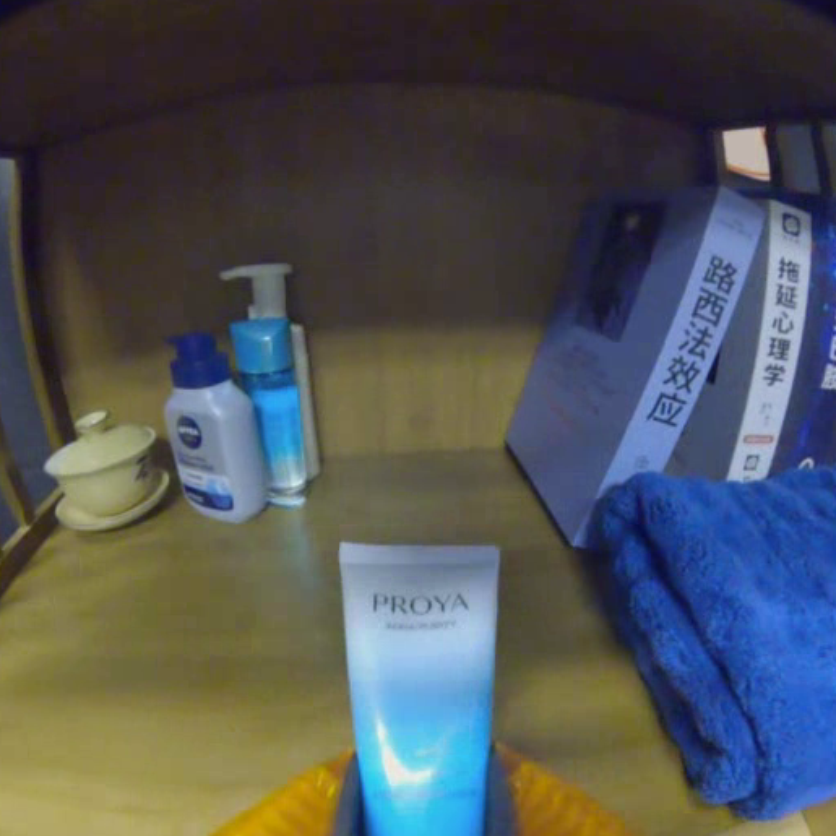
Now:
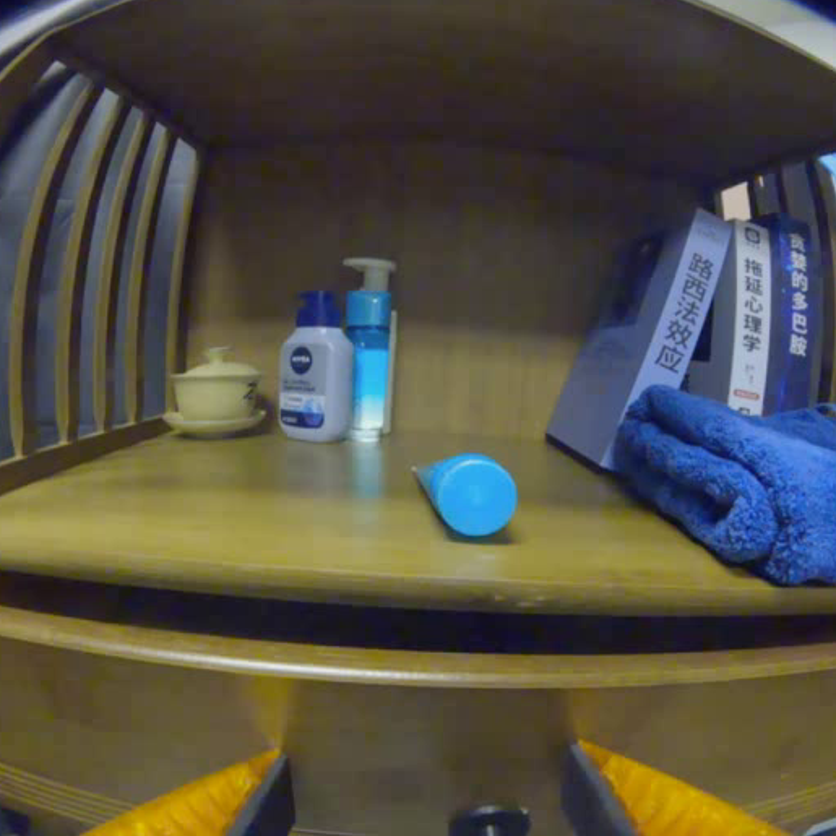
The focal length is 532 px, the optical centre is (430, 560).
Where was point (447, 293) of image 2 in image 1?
[366, 284]
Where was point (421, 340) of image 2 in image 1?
[341, 350]
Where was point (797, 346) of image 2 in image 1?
[831, 378]
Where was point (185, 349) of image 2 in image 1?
[63, 400]
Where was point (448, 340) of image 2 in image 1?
[374, 346]
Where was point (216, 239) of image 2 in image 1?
[64, 263]
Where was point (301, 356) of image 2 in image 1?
[188, 427]
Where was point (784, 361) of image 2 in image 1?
[812, 397]
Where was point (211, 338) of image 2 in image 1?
[88, 387]
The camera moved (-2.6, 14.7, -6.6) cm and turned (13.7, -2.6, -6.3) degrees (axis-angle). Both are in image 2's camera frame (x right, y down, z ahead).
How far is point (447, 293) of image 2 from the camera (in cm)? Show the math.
Same point in image 1: (366, 284)
Lens distortion: too large to triangulate
Depth by eye: about 44.8 cm
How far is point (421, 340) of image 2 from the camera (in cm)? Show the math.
Same point in image 1: (341, 350)
Lens distortion: too large to triangulate
Depth by eye: about 46.8 cm
